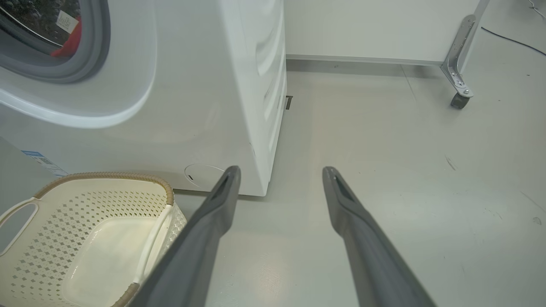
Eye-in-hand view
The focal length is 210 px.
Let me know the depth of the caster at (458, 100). About 62cm from the camera.
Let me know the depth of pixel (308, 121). About 64cm from the camera.
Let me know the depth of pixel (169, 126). About 31cm from the camera.
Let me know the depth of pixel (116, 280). About 38cm from the camera.
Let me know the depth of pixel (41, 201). About 35cm from the camera.
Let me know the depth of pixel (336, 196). About 9cm from the camera.
